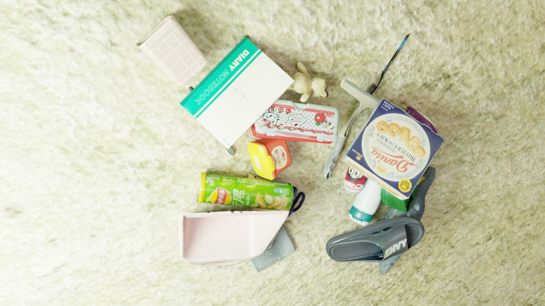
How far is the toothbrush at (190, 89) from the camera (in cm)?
88.5
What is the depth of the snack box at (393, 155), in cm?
94.8
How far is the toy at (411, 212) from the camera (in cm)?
112.6
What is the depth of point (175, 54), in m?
0.74
